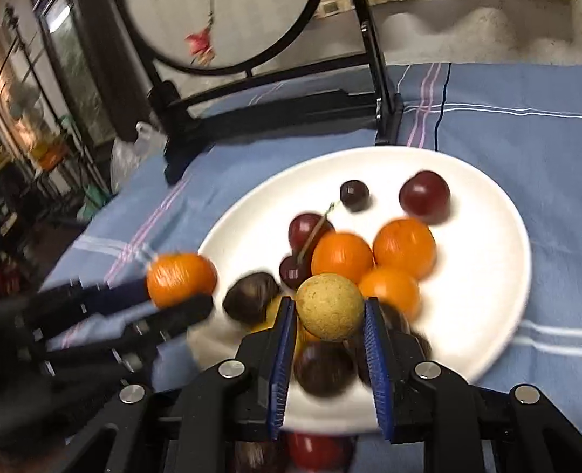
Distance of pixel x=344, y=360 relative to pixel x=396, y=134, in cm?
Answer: 28.7 centimetres.
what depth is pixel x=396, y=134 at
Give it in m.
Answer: 0.365 metres.
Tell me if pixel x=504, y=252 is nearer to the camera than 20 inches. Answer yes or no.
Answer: Yes.
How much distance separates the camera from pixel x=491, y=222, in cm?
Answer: 21.0 centimetres.
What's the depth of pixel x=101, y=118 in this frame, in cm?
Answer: 146.3 centimetres.
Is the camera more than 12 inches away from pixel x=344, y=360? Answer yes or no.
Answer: No.
